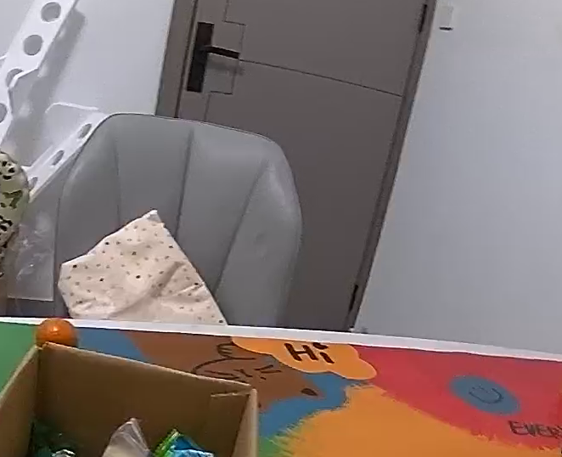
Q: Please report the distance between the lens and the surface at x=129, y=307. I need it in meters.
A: 1.130 meters.
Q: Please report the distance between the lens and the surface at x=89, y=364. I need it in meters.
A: 0.406 meters.
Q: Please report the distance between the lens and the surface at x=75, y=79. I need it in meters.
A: 1.927 meters.
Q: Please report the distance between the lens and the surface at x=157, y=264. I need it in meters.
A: 1.178 meters.
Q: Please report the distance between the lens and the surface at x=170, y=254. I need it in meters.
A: 1.194 meters.
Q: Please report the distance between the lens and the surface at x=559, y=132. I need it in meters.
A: 1.475 meters.
